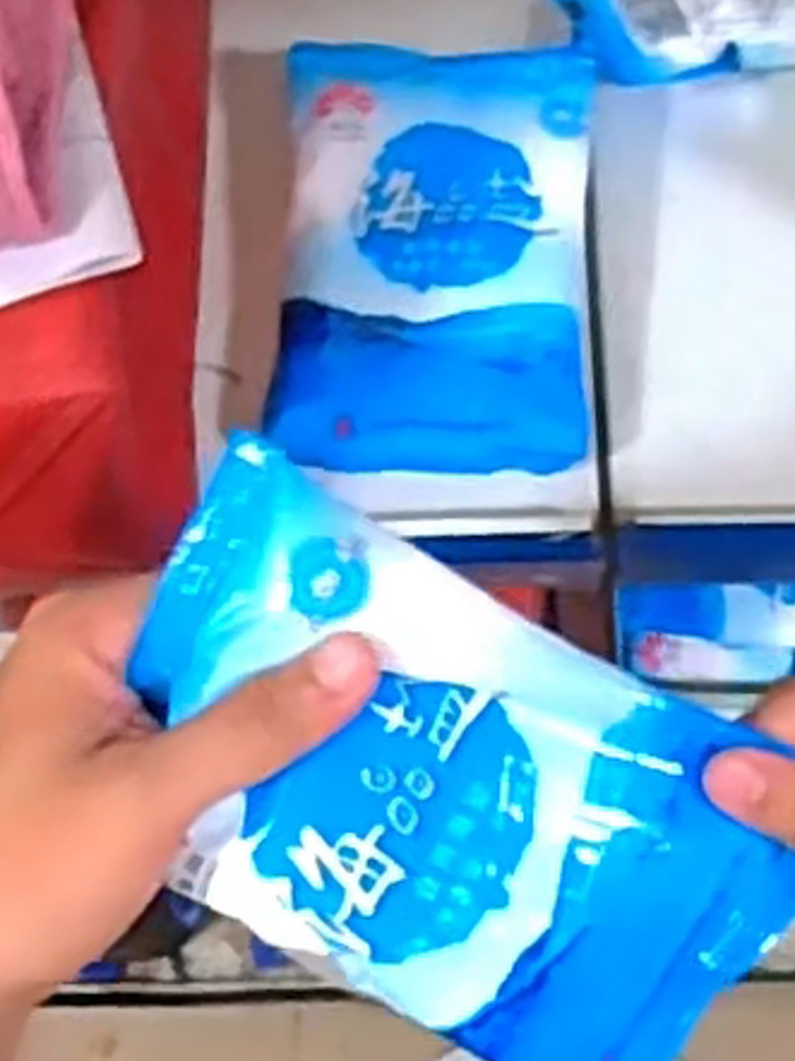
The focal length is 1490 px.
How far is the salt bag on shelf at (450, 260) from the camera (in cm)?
56.5
